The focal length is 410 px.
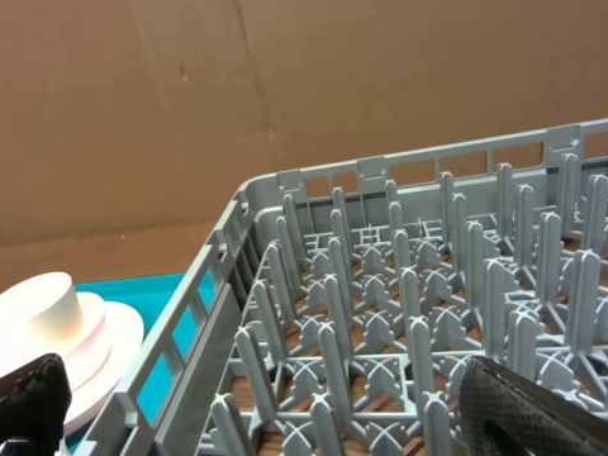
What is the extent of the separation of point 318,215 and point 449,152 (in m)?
0.16

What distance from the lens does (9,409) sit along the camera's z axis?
69 mm

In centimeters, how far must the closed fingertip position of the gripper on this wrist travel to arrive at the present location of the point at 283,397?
23.9

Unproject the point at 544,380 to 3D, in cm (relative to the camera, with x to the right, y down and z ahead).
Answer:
(14.6, 9.4, 26.6)

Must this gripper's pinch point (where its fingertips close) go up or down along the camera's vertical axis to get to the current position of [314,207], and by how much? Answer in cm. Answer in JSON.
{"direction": "up", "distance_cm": 5.9}

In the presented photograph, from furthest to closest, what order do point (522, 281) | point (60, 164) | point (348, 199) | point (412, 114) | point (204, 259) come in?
point (60, 164), point (412, 114), point (348, 199), point (522, 281), point (204, 259)

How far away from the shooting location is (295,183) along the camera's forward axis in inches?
19.12

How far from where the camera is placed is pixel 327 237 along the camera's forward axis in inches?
19.81

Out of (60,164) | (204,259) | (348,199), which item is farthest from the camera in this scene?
(60,164)

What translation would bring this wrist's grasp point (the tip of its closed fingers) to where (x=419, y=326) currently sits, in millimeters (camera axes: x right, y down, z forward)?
(77, 23, 152)

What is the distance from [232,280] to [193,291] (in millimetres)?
89

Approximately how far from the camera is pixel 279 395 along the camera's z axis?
309 millimetres

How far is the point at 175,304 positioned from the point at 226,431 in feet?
0.29

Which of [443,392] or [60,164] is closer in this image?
[443,392]

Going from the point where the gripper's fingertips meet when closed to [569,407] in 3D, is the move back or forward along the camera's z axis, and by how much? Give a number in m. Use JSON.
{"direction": "back", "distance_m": 0.021}

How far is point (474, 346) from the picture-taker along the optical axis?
0.31 m

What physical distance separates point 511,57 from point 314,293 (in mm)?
367

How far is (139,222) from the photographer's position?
69.8 cm

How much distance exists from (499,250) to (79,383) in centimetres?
40.7

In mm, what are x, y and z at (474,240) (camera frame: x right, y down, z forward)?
(130, 9, 329)

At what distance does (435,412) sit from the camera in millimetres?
226

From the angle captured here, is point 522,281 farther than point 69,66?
No

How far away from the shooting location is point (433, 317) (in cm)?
33.3

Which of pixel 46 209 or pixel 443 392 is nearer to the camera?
pixel 443 392

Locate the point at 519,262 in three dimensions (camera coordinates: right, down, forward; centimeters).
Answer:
(19.0, 3.1, 38.5)

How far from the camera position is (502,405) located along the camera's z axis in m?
0.08

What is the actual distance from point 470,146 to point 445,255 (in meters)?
0.12
